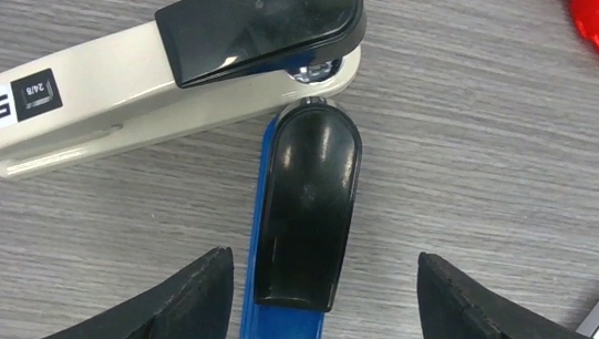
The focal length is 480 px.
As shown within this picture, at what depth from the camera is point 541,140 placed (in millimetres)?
212

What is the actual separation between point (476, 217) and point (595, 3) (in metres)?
0.104

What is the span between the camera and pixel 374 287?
0.204 metres

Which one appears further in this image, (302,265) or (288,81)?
(288,81)

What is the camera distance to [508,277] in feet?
0.679

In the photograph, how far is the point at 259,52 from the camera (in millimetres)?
151

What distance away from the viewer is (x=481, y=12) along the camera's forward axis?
21.4cm

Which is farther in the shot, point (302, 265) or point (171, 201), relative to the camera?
point (171, 201)

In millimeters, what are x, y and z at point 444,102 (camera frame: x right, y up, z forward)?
(65, 30, 210)

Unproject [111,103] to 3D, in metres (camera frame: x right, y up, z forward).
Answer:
(-0.060, 0.021, 0.159)

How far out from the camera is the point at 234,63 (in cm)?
15.2

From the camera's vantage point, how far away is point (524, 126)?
0.695ft

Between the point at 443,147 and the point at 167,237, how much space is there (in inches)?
4.89

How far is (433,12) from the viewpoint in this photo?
213mm

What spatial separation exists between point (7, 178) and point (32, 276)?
0.131 ft

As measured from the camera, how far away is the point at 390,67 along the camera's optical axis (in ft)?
0.689

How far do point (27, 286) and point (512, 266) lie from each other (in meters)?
0.206

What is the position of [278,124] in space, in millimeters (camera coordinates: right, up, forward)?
(-6, 13, 143)

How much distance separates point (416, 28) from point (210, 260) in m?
0.141

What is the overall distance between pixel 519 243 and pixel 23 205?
212 millimetres

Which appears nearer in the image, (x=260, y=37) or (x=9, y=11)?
(x=260, y=37)
